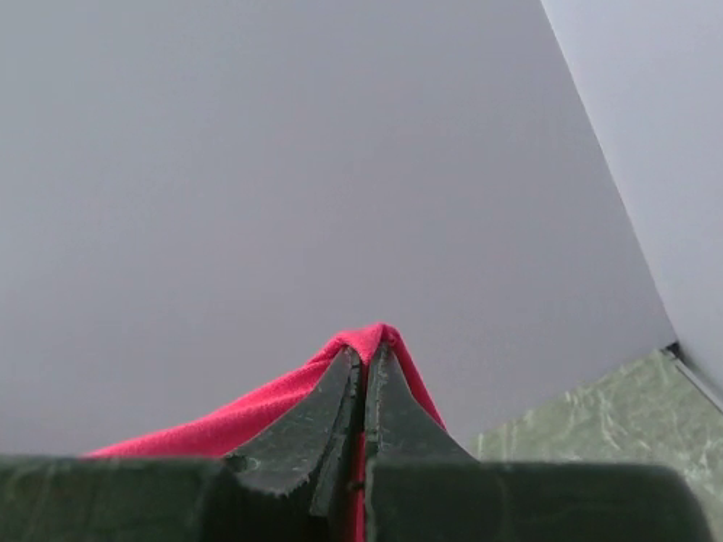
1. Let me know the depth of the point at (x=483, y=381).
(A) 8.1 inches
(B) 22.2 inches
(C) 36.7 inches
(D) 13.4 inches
(C) 36.7 inches
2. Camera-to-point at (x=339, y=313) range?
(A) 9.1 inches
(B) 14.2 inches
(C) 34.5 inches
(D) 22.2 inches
(C) 34.5 inches
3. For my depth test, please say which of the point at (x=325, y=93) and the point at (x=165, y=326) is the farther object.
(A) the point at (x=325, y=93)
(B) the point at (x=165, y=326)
(B) the point at (x=165, y=326)
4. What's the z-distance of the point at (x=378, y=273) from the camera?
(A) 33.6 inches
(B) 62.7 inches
(A) 33.6 inches
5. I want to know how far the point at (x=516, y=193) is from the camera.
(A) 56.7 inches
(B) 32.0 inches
(B) 32.0 inches
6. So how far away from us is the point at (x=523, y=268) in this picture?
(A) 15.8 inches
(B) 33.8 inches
(B) 33.8 inches
